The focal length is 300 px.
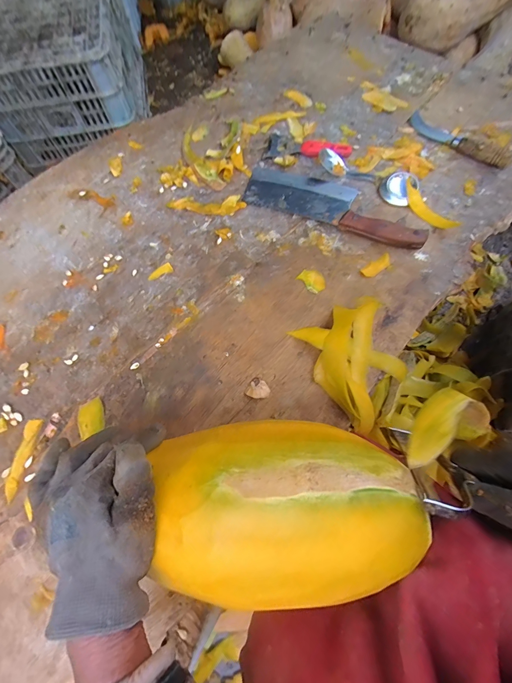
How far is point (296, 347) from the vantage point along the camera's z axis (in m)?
0.404

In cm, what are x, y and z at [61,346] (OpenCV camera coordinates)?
(-26.0, 0.6, 40.4)

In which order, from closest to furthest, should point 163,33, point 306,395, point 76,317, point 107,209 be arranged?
point 306,395, point 76,317, point 107,209, point 163,33

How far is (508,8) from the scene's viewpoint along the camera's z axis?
59.3 cm

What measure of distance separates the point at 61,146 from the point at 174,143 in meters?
0.419

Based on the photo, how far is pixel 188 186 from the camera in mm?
492

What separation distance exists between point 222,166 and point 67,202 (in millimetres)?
253

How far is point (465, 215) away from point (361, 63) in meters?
0.346

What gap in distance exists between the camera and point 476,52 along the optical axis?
691 millimetres

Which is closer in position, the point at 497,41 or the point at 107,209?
the point at 107,209

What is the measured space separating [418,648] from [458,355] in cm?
55.4

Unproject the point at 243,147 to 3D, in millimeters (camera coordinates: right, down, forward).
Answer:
(-21, -327, 510)

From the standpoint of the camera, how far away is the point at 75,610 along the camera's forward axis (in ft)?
0.613

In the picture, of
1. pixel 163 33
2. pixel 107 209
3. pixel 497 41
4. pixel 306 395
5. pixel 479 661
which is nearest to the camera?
pixel 479 661

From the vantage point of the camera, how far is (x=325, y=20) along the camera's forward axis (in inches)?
22.52

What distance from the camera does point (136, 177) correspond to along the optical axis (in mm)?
496

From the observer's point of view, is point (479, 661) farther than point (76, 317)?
No

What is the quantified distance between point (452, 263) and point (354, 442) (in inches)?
12.99

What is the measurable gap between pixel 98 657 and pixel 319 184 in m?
0.570

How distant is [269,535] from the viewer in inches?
7.73

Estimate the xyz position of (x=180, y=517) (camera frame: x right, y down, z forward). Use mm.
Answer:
(-53, 122, 210)

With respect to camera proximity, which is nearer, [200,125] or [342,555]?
[342,555]

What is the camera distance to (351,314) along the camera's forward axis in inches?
15.51
